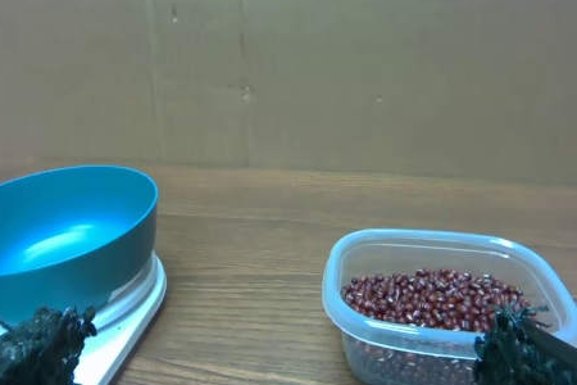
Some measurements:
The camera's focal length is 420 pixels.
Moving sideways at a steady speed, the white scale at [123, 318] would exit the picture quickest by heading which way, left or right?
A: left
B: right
A
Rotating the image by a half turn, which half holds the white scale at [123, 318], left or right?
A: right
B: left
A
